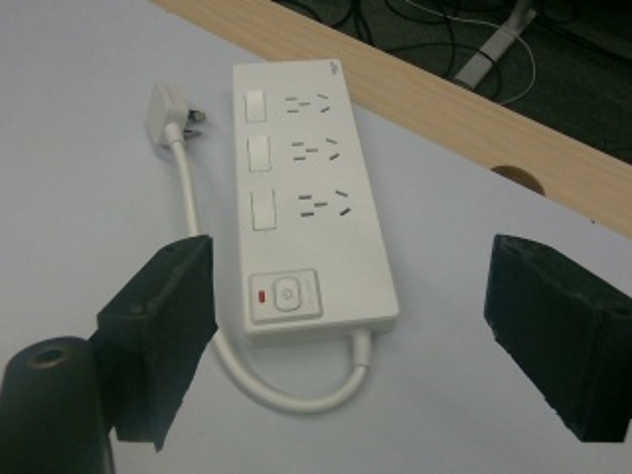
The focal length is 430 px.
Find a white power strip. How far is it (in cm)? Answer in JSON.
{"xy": [318, 293], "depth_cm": 23.5}
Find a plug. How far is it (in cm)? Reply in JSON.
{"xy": [168, 113], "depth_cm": 28.7}
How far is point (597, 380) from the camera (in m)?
0.069
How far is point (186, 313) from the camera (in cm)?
8.2
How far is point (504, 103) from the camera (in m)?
1.272
